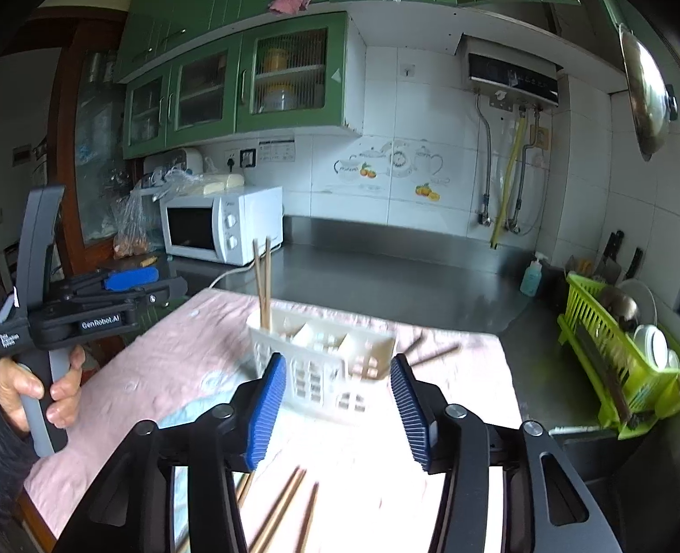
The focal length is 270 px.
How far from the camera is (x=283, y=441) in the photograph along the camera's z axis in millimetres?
325

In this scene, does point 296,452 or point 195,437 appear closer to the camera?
point 195,437

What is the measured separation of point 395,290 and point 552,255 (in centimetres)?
63.5

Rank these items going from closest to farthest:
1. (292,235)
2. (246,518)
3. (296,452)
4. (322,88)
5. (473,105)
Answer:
1. (246,518)
2. (296,452)
3. (322,88)
4. (473,105)
5. (292,235)

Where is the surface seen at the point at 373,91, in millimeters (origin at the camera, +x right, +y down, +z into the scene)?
(133, -723, 888)

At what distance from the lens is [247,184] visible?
1167 millimetres

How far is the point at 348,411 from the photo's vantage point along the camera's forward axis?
1.096 ft

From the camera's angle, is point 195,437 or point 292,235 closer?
point 195,437

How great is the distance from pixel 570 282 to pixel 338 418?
2.276 feet

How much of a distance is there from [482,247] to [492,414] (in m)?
0.79

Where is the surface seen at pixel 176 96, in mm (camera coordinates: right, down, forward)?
(-627, -717, 755)

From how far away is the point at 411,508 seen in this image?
0.23 meters

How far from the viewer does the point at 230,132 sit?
2.538ft

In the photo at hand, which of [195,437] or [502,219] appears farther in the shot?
[502,219]

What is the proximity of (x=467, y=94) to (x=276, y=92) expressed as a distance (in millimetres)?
705

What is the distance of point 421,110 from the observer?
2.865 feet

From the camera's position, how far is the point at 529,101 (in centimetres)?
63.4

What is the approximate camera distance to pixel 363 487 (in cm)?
26.3

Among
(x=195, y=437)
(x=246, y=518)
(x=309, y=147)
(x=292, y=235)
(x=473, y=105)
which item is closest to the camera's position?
(x=195, y=437)

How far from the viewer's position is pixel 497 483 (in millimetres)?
245

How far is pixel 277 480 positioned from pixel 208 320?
42.1 cm

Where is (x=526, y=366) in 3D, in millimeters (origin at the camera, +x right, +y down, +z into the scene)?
(424, 197, 492)

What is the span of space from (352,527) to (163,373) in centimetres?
40.9
